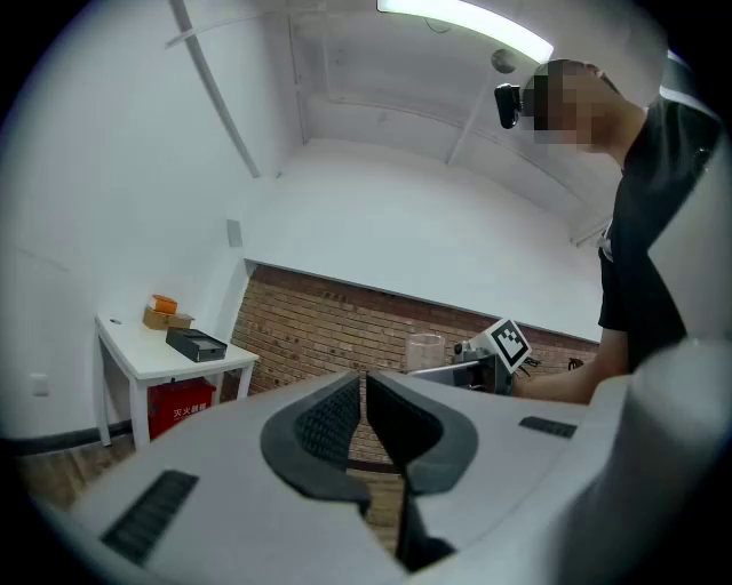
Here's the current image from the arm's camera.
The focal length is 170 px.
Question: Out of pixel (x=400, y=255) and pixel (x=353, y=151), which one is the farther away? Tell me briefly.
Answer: Pixel (x=353, y=151) sits farther back.

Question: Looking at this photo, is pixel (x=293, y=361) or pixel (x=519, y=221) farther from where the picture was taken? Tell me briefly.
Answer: pixel (x=519, y=221)

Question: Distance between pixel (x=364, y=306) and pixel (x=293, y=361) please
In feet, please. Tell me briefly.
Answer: My estimate is 2.2 feet.

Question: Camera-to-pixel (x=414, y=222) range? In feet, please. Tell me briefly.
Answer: Close to 4.4 feet.

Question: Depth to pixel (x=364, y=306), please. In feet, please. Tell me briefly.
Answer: I'd estimate 4.2 feet.

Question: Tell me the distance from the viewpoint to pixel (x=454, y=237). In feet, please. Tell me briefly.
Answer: That's 4.3 feet.

